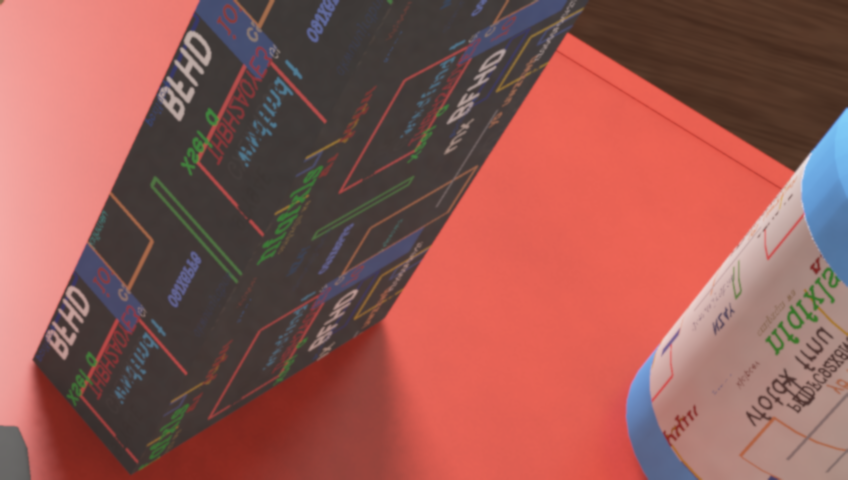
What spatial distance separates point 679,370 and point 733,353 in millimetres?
25

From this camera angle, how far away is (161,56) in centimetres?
69.3

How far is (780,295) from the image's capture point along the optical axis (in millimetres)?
612

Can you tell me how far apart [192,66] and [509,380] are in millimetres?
177

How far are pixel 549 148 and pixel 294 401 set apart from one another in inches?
5.17

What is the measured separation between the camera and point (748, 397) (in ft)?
2.07

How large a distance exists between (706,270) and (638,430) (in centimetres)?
7.2

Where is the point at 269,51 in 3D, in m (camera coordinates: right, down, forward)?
(-0.031, -0.038, 0.508)

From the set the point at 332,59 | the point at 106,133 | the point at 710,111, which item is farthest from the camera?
the point at 710,111

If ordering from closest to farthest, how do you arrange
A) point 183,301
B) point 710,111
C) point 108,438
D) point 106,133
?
1. point 183,301
2. point 108,438
3. point 106,133
4. point 710,111

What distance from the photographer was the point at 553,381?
26.63 inches

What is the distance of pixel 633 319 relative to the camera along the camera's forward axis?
0.70 m

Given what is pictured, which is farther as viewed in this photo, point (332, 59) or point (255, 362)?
point (255, 362)

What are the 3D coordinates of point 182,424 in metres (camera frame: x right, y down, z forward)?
(-0.058, 0.044, 0.605)

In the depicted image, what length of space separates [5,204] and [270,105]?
5.88 inches

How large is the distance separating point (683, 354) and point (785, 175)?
0.12m

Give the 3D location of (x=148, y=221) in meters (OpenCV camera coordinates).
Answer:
(-0.061, -0.004, 0.560)

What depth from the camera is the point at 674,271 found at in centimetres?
71.8

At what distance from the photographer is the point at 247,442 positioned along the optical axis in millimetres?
627

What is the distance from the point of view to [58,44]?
681 mm

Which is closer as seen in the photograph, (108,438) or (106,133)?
(108,438)

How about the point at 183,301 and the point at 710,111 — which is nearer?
the point at 183,301

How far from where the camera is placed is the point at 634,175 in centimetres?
73.5
